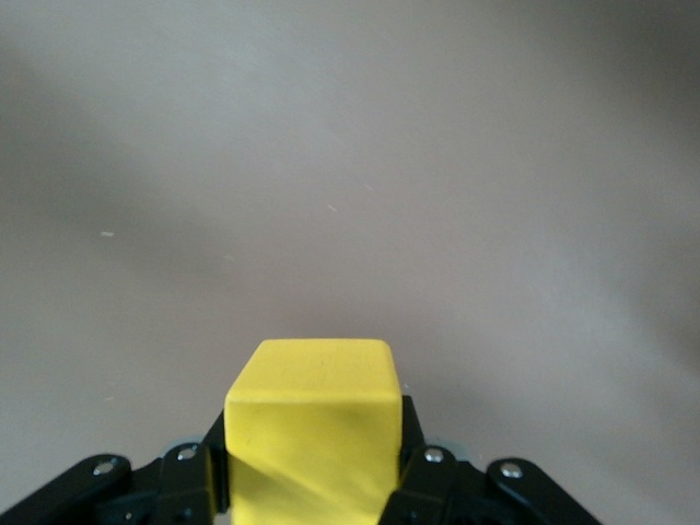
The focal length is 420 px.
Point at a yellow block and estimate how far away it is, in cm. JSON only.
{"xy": [312, 412], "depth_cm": 11.7}
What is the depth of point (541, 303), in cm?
35.1
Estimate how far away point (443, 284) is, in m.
0.350
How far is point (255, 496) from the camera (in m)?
0.119
